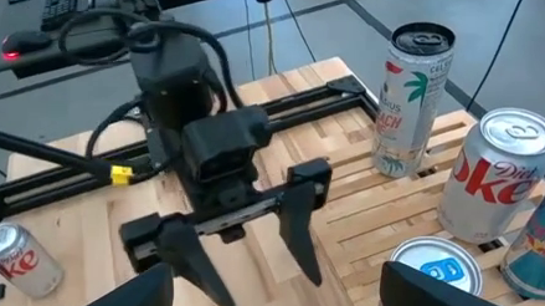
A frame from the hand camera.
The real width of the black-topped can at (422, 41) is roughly 53 millimetres.
